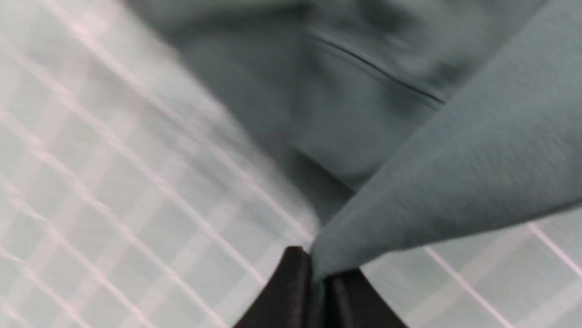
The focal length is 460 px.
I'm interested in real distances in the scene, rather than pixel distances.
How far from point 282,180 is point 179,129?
7.1 centimetres

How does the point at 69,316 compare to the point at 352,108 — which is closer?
the point at 352,108

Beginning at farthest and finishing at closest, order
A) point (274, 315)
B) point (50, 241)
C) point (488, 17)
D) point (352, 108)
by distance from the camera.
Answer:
point (50, 241), point (352, 108), point (488, 17), point (274, 315)

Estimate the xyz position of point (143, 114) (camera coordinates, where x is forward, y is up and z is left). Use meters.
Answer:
(0.284, 0.030, 0.090)

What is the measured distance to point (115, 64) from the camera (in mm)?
279

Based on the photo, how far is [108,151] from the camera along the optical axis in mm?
301

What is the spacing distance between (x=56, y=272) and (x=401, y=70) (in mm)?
286

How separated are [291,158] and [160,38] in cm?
10.2

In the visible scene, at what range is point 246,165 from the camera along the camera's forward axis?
10.67 inches

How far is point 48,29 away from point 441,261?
27.1cm

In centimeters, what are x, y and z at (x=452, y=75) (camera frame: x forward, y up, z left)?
(21.7, 4.2, -7.7)

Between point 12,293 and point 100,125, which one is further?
point 12,293

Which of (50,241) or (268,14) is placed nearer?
(268,14)

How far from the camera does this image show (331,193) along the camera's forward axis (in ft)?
0.823

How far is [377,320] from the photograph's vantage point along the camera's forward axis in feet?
0.262

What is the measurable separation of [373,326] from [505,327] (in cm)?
20.7

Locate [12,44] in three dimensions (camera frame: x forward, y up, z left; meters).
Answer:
(0.300, 0.077, 0.178)

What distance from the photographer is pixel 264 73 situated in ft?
0.813

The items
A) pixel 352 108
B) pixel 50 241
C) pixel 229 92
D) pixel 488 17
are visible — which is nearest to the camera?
pixel 488 17

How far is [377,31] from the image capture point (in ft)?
0.732

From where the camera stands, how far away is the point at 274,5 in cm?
23.3

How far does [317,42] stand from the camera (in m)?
0.233

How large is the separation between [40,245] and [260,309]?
0.315 meters
